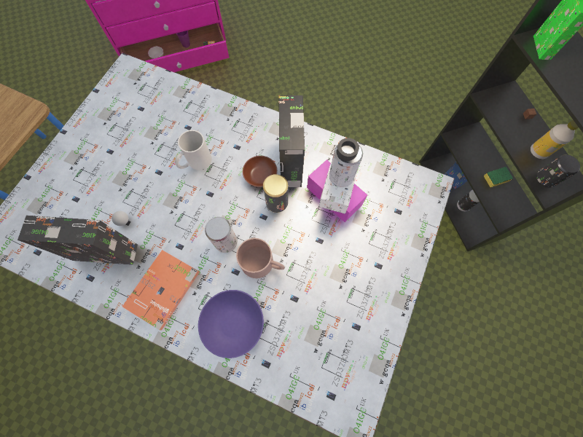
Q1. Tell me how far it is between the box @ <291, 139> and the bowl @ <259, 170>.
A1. 23.3 centimetres

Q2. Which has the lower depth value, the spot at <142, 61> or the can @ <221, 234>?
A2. the can @ <221, 234>

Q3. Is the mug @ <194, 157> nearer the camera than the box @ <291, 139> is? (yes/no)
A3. no

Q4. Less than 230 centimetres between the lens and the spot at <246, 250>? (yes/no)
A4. yes

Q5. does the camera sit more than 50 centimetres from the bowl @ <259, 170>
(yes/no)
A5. yes

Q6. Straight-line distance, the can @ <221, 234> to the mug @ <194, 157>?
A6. 27.1 centimetres

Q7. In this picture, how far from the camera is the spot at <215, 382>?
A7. 150.5 centimetres

